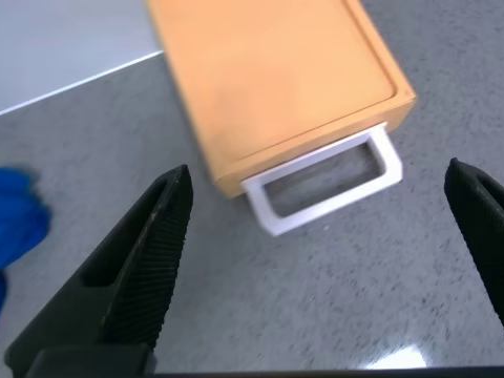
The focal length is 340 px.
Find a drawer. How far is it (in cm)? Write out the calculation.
Pixel: (276, 72)
Opposite edges: (191, 126), (387, 48)
Size in pixels = √((387 - 191)² + (126 - 48)²) = 211 px
Physical size ≈ 19.7 cm
Distance = focal length × physical size / size in pixels = 340 × 19.7 / 211 = 31.7 cm
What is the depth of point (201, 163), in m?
0.372
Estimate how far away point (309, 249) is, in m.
0.347
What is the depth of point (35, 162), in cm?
37.6
